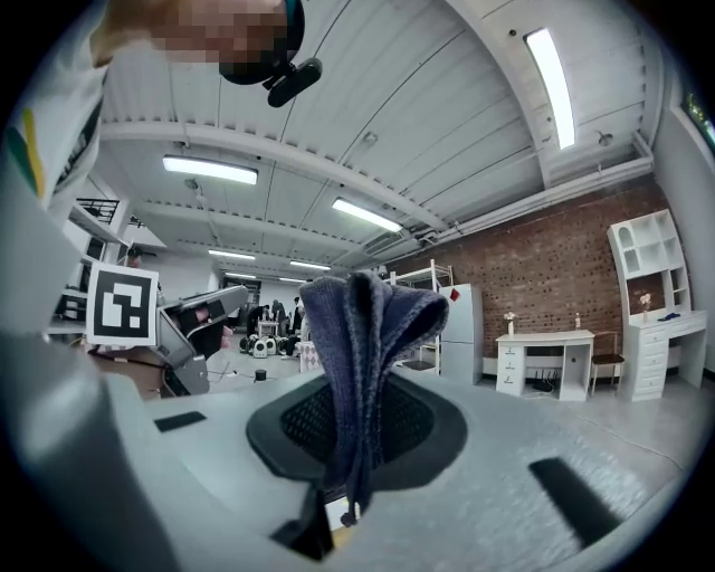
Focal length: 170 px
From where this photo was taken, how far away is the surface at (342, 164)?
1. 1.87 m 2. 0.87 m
1

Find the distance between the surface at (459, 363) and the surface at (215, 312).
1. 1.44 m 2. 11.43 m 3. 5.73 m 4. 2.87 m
4

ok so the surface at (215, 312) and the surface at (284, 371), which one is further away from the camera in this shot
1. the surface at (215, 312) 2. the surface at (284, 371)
2

